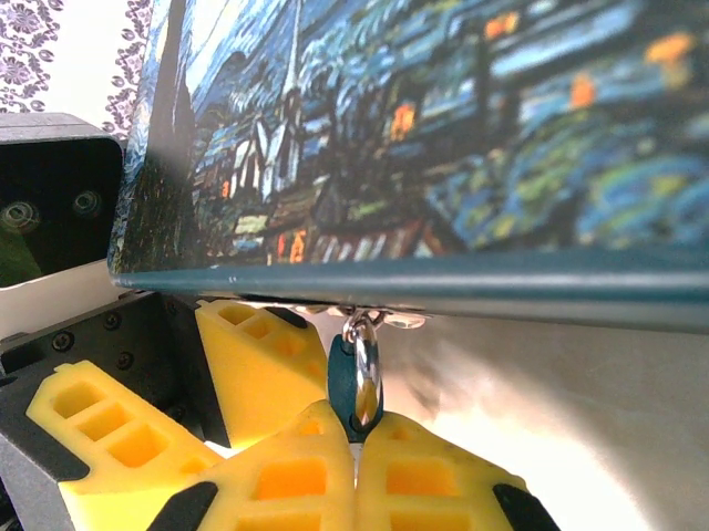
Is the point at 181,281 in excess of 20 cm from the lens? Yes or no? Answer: no
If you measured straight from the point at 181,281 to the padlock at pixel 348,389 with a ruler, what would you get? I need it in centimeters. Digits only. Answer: 4.0
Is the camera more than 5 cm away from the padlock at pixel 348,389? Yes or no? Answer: yes
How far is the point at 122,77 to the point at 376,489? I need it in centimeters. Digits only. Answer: 65.3
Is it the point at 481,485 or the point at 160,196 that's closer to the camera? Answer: point at 481,485
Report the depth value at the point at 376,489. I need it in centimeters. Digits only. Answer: 6.2
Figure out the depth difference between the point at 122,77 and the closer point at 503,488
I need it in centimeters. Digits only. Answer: 50.3
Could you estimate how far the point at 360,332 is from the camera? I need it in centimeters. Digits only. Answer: 9.0
